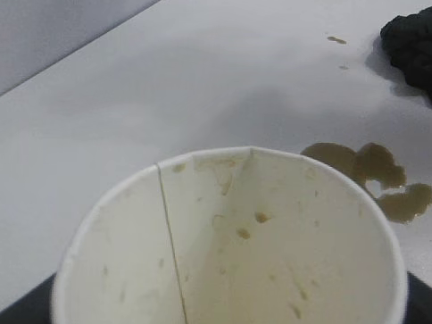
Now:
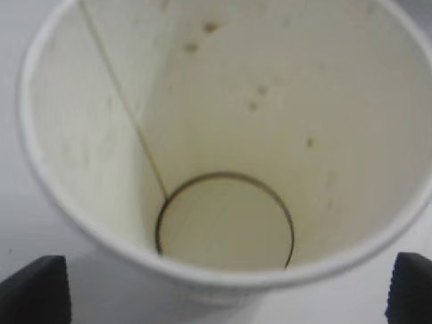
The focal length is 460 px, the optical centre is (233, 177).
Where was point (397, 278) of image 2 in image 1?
on the gripper
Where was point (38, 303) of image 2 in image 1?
on the gripper
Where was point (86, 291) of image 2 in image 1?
out of view
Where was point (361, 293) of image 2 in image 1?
out of view
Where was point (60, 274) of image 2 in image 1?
on the gripper
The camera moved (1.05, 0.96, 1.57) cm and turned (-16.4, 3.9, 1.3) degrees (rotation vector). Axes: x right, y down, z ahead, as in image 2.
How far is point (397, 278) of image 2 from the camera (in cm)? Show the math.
In image 1: it moves with the camera, so can't triangulate
Depth ≈ 12.0 cm
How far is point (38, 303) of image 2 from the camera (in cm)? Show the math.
In image 1: it moves with the camera, so can't triangulate
Depth ≈ 10.4 cm
